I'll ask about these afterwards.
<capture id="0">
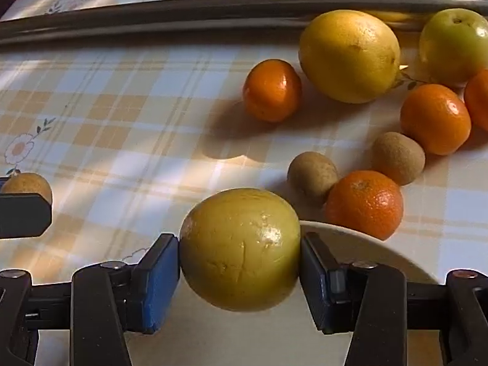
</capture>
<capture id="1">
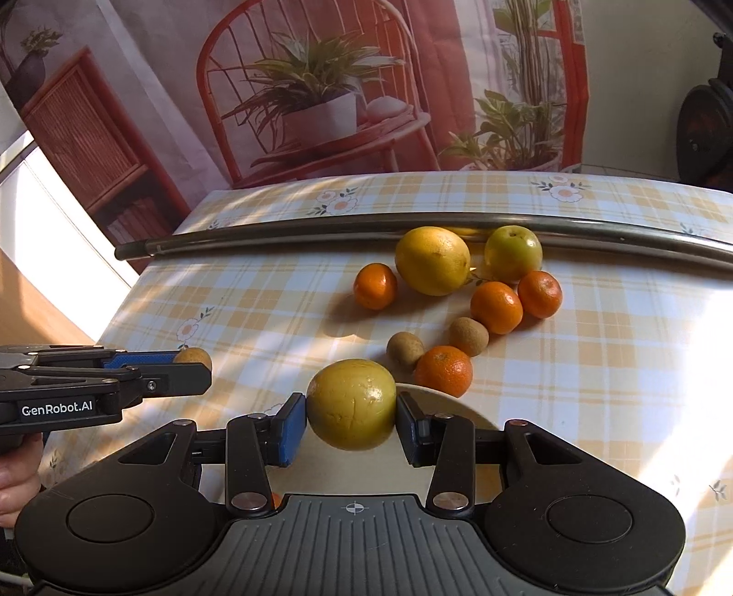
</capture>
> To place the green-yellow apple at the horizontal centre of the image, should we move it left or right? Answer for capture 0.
Left
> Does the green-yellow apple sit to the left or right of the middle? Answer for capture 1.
Right
